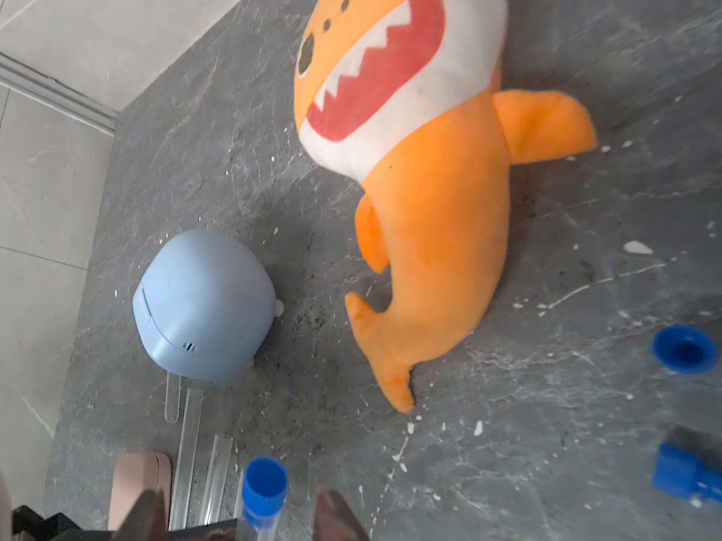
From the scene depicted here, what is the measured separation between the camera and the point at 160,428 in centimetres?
41.4

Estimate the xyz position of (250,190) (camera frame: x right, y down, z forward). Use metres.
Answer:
(-0.107, -0.072, 0.405)

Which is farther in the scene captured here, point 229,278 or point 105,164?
point 105,164

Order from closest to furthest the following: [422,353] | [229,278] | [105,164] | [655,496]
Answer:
[655,496]
[422,353]
[229,278]
[105,164]

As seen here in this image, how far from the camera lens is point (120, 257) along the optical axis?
0.58 meters

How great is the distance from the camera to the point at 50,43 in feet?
1.92

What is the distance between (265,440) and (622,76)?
293 mm

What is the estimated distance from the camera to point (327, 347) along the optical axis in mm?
310

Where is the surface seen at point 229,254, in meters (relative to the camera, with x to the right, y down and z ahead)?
(-0.096, -0.011, 0.303)

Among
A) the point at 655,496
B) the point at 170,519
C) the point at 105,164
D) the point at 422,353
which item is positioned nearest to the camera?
the point at 655,496

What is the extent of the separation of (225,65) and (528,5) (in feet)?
1.12

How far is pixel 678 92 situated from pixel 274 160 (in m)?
0.27

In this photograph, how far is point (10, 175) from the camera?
2.029ft

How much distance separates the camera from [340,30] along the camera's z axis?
0.751ft

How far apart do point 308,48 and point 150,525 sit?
0.24 meters

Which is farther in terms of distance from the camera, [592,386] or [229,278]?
[229,278]

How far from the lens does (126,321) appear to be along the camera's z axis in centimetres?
51.5

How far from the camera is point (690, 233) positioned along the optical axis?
21.6cm

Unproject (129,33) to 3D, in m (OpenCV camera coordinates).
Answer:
(-0.342, -0.332, 0.577)

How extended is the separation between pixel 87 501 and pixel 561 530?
20.61 inches

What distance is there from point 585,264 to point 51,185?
0.80m

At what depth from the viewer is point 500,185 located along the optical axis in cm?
22.2

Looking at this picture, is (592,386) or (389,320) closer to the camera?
(592,386)
